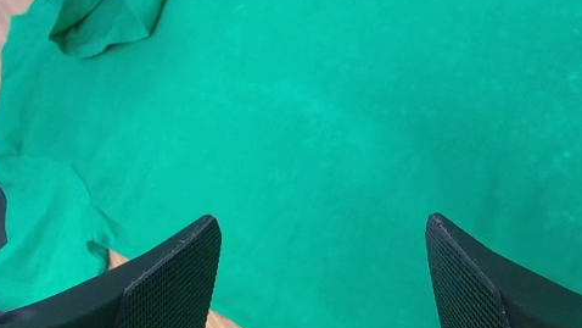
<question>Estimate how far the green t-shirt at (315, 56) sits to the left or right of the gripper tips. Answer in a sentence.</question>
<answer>Centering the tool tip on the green t-shirt calls for a sideways translation of 0.8 cm left.</answer>
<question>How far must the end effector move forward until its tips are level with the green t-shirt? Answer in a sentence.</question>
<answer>Ignoring sideways offset, the green t-shirt is ahead of the fingertips along the gripper's pointing direction by 17.3 cm.</answer>
